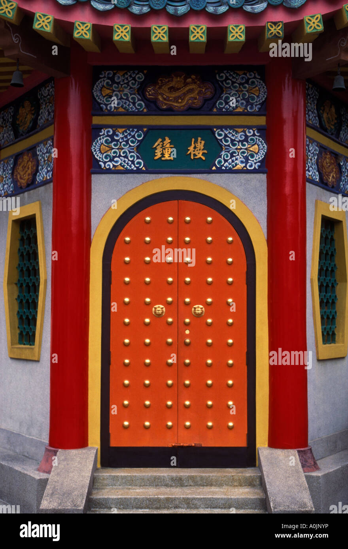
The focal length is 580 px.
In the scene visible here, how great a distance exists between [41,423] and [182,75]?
393 centimetres

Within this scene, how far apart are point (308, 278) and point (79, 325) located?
2.43m

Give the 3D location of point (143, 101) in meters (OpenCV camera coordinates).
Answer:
(-0.32, -1.79, 6.02)

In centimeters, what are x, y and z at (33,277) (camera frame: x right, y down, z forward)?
(-159, 3, 658)

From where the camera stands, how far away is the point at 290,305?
5715 millimetres

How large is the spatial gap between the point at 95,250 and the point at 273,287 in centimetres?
183

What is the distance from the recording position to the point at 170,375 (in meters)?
5.79

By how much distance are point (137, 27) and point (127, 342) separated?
296 cm

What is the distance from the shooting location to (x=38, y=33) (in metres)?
5.56

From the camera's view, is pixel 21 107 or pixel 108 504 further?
pixel 21 107

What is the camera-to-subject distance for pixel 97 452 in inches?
225

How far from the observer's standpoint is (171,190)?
595 centimetres

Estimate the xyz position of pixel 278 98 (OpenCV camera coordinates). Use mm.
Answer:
(1055, -1772, 5875)

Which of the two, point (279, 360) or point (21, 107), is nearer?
point (279, 360)

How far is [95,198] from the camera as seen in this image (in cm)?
593

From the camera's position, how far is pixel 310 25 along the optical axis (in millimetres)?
5121

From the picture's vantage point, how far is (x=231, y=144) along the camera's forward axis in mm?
5980

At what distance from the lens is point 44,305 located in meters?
6.16

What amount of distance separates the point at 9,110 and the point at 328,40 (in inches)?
148

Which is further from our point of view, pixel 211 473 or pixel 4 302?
pixel 4 302

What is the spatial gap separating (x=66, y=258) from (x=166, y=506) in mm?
2512
